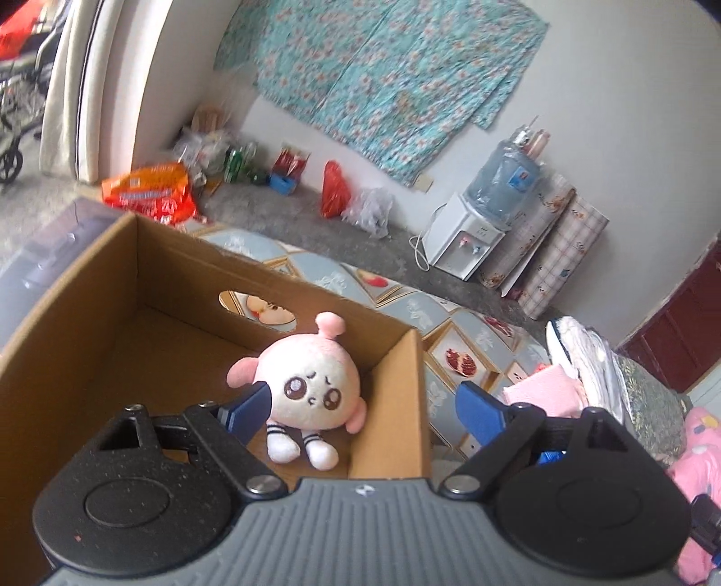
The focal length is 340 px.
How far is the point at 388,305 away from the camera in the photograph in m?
0.530

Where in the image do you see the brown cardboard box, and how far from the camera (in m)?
(144, 279), 0.293 m

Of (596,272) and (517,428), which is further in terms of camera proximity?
(596,272)

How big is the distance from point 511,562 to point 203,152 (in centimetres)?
167.6

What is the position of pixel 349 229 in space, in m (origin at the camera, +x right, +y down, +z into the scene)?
(-0.063, -0.378, 1.618)

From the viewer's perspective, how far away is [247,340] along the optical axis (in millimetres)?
337

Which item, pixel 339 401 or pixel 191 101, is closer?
pixel 339 401

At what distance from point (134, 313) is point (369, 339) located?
25.0 centimetres

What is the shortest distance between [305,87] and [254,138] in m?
0.385

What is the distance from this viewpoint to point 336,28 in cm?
116.6

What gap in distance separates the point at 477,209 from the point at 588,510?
1681 mm

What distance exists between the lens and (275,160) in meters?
1.633

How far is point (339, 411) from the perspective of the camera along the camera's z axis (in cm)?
28.4

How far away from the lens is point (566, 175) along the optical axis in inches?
60.59

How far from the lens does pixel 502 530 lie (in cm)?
4.6

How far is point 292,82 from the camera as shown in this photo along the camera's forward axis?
1.343 meters

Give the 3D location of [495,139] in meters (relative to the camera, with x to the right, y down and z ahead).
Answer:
(0.688, -0.868, 1.504)

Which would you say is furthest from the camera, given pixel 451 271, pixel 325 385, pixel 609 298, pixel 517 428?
pixel 609 298

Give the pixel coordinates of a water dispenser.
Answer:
(468,239)
